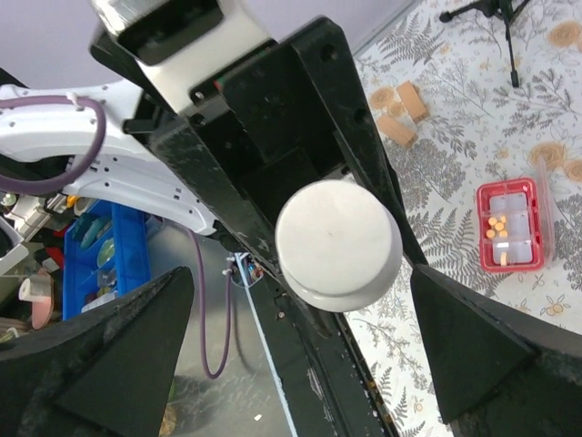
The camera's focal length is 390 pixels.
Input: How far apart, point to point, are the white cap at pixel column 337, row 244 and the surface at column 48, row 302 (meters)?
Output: 2.531 meters
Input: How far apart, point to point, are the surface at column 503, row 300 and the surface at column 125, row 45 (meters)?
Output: 0.461 meters
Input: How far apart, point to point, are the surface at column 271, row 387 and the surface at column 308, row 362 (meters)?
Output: 0.076 meters
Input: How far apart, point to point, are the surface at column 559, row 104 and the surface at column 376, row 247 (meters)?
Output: 0.501 meters
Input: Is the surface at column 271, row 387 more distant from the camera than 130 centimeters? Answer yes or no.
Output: No
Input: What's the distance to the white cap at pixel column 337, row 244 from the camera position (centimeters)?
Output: 13.2 centimeters
